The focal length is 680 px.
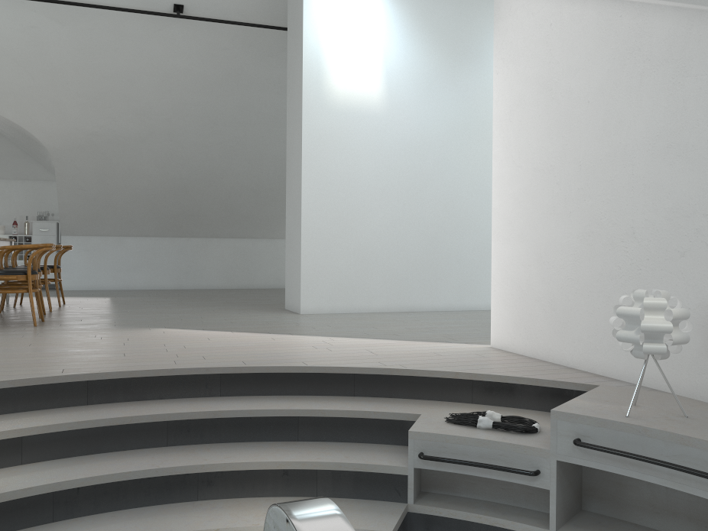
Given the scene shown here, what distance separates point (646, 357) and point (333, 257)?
4.82 m

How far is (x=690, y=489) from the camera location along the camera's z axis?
2.53 meters

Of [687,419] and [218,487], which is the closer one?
[687,419]

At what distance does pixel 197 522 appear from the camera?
9.80 feet

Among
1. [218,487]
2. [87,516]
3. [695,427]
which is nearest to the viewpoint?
[695,427]

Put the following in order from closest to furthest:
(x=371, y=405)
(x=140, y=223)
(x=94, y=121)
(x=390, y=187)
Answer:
(x=371, y=405), (x=390, y=187), (x=94, y=121), (x=140, y=223)

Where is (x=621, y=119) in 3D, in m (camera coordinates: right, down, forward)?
(1.43, -0.78, 3.63)

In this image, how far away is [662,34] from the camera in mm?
3359

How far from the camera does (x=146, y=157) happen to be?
1010 cm

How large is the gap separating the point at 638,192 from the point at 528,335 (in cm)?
130

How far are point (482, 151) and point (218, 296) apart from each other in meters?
4.43

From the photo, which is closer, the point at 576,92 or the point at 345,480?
the point at 345,480

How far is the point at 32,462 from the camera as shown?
3.23 meters

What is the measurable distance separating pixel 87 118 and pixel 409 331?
604 cm

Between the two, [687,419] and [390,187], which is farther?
[390,187]

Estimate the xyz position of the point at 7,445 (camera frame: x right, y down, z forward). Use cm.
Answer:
(-162, 84, 316)

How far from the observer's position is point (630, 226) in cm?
357

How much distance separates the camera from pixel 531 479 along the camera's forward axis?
2.99 m

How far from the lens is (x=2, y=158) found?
11.2 m

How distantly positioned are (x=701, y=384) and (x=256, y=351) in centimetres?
265

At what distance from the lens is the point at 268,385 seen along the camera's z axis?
398cm

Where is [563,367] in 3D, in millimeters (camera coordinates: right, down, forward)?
(1248, 604, 4050)

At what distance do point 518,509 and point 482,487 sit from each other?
0.63 ft
